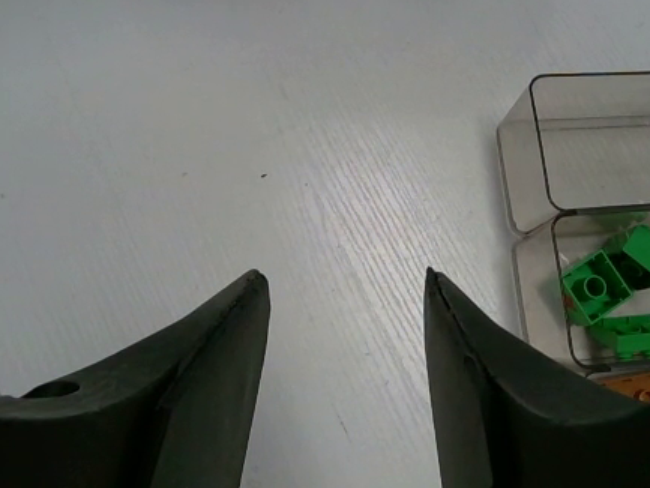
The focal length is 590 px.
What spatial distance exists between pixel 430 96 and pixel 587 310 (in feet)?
0.529

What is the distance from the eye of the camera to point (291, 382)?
33.1 centimetres

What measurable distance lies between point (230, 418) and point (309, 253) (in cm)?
23.5

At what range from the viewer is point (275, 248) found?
34.6cm

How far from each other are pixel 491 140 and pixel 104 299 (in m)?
0.249

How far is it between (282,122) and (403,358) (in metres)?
0.158

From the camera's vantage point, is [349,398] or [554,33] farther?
[554,33]

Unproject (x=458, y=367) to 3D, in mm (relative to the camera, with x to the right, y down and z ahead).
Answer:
(21, 20, 93)

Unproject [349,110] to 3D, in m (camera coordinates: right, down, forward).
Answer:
(0.015, -0.083, 0.364)

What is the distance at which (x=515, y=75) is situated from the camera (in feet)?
1.220

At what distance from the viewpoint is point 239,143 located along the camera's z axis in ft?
1.175

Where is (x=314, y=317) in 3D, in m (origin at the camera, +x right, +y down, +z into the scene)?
(-0.005, 0.042, 0.339)

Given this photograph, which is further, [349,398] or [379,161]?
[379,161]

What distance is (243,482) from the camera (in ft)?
1.053

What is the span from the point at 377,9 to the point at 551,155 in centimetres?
14.8

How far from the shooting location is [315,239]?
348 mm

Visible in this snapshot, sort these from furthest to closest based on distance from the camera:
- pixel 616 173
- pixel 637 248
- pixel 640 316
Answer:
pixel 616 173
pixel 640 316
pixel 637 248

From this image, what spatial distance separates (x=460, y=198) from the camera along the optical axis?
355mm

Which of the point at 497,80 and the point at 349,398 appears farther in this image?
the point at 497,80

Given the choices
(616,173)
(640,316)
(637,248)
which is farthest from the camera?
(616,173)

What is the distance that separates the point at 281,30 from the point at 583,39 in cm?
20.2

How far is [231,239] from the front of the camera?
347 mm

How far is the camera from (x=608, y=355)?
1.092 ft
